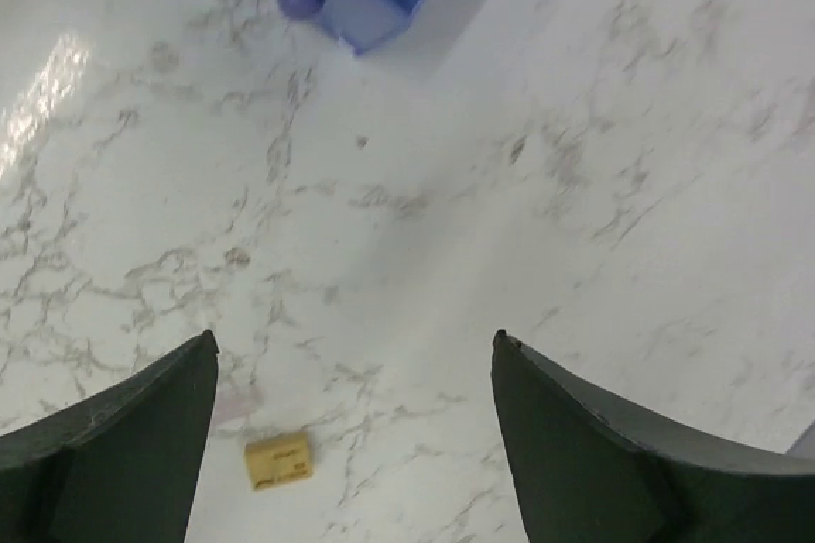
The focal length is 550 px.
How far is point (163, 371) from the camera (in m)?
0.114
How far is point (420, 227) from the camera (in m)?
0.282
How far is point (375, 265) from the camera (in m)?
0.282
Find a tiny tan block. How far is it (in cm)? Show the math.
Pixel: (280, 460)
Opposite edges: (247, 468), (309, 453)
Size in the image = √((309 - 247)² + (468 - 453)²) = 64 px
Real size ≈ 3.2 cm
Distance from the camera = focal length × real size / size in the image = 550 × 3.2 / 64 = 27.5 cm
